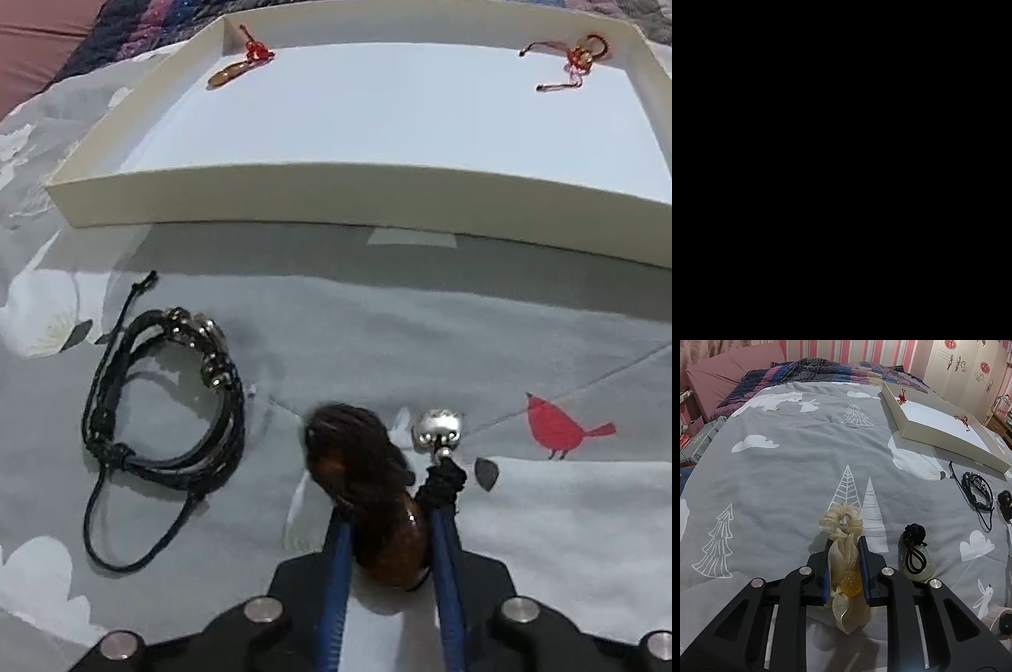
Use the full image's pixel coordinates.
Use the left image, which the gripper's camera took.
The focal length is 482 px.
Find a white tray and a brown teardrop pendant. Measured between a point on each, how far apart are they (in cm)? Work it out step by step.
White tray: at (387, 210), depth ≈ 18.1 cm
Brown teardrop pendant: at (387, 529), depth ≈ 11.1 cm
Offset across the image ≈ 10.5 cm
Depth offset = 18.1 - 11.1 = 7.0 cm
Total distance = √(offset across the image² + depth offset²) = √(10.5² + 7.0²) = 12.6 cm
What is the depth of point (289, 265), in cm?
18.6
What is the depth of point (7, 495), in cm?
14.9
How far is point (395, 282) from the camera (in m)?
0.177
